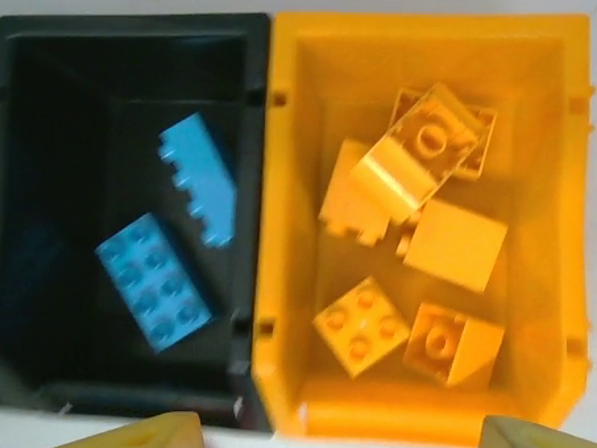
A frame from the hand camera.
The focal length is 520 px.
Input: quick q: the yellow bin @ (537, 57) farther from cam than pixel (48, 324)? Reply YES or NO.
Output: NO
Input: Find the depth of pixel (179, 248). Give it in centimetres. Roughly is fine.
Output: 28 cm
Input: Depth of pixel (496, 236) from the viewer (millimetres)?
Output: 228 mm
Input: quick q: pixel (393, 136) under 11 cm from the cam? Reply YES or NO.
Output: NO
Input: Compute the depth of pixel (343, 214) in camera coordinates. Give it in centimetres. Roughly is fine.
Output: 24 cm
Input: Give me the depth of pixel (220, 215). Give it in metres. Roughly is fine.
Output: 0.25 m
